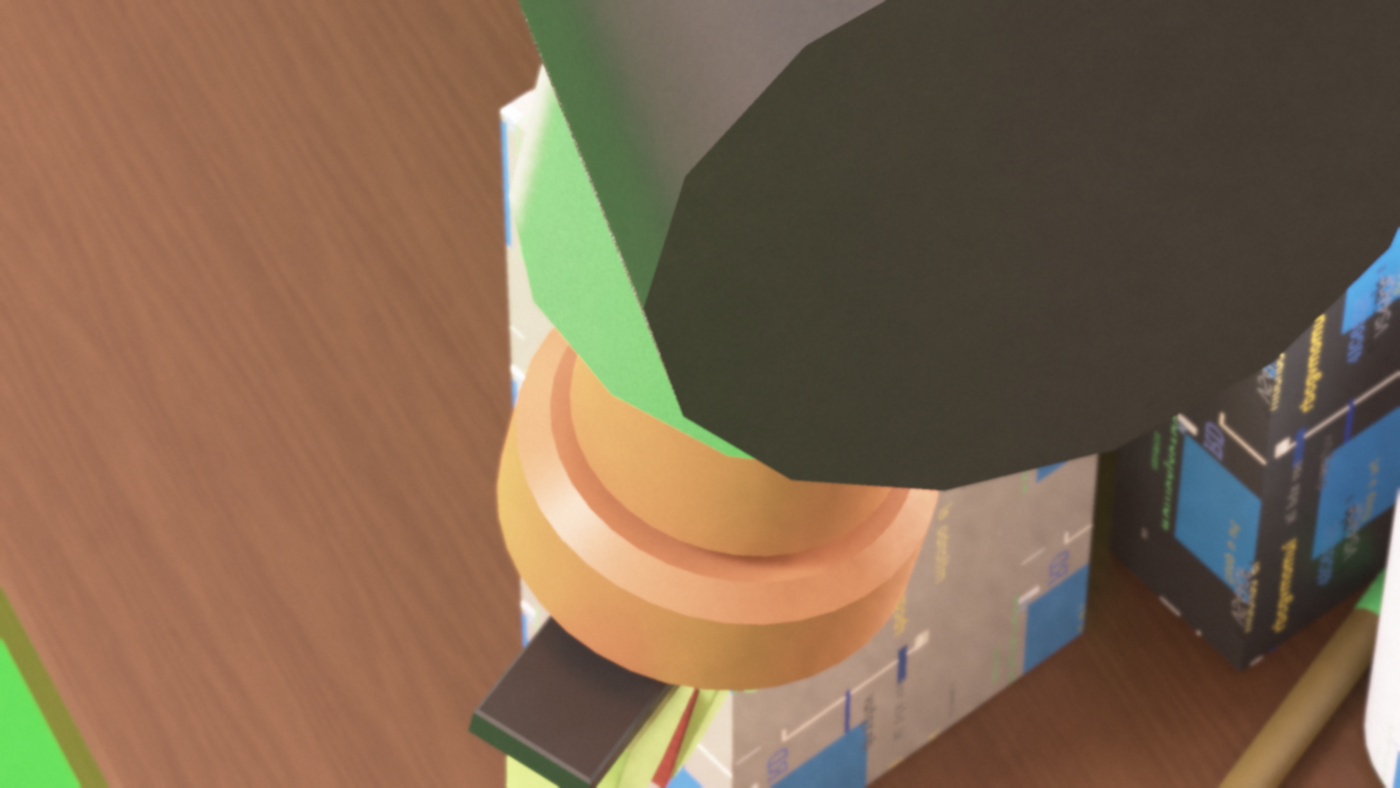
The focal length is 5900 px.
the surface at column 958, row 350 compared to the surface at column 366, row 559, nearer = The surface at column 958, row 350.
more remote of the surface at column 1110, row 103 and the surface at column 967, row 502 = The surface at column 967, row 502.
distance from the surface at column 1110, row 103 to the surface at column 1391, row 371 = 464mm.
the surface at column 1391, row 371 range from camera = 1139mm.
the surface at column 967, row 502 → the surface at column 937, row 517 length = 8mm.
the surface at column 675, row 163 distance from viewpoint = 673mm.
